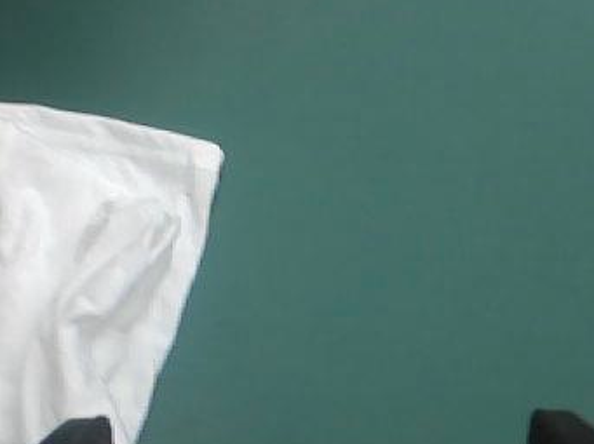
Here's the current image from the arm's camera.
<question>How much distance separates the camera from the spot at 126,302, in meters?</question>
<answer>0.457 meters</answer>
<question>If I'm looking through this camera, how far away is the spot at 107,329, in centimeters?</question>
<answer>44.8 centimeters</answer>
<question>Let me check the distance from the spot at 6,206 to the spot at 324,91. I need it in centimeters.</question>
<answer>20.0 centimeters</answer>
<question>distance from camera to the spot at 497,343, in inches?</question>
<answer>18.6 inches</answer>
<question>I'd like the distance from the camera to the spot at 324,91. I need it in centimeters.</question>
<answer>53.4 centimeters</answer>
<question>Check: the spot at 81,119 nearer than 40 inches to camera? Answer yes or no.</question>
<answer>Yes</answer>
